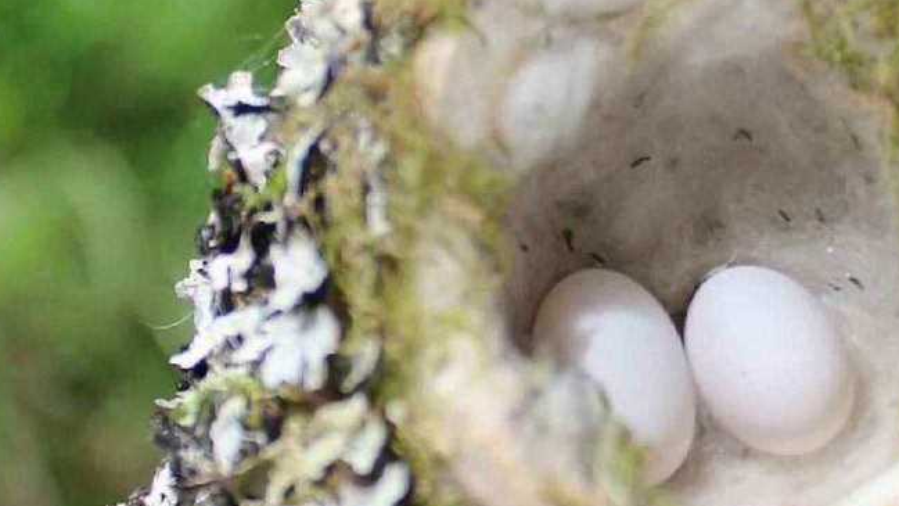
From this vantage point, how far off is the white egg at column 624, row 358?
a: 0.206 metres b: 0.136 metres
b: 0.136 metres
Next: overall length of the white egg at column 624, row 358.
0.012 metres.
